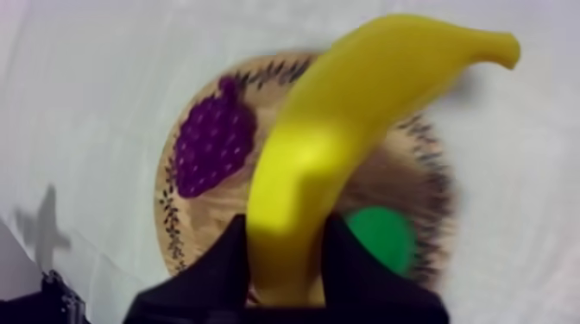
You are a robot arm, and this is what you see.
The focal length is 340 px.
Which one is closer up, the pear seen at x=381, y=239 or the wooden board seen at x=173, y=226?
The pear
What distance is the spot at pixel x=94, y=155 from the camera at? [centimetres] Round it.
40 centimetres
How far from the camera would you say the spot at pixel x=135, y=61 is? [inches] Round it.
15 inches
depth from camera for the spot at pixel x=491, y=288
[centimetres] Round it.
26 centimetres
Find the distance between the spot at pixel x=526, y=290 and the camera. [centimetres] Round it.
25 centimetres
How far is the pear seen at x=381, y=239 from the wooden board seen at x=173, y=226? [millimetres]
227 millimetres
